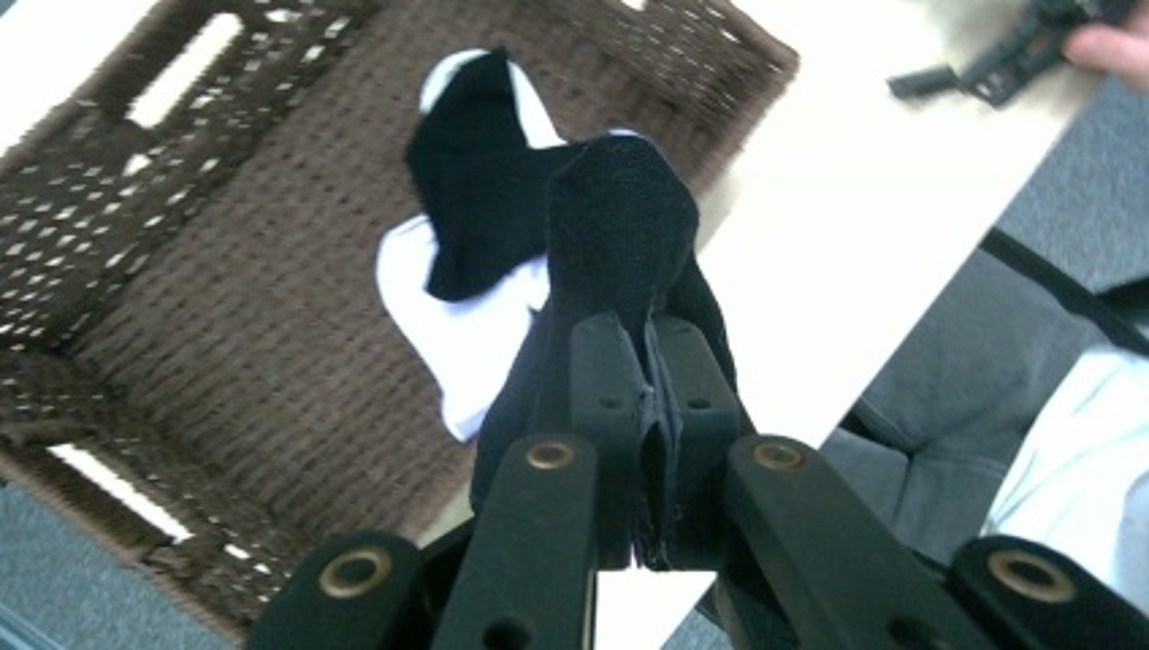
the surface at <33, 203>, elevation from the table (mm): 87
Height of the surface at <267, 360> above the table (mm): 0
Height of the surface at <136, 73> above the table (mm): 95
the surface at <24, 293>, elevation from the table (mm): 50
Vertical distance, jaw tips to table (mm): 283
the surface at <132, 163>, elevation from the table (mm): 58
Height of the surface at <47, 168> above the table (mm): 94
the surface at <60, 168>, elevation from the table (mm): 89
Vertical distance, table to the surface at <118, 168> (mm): 63
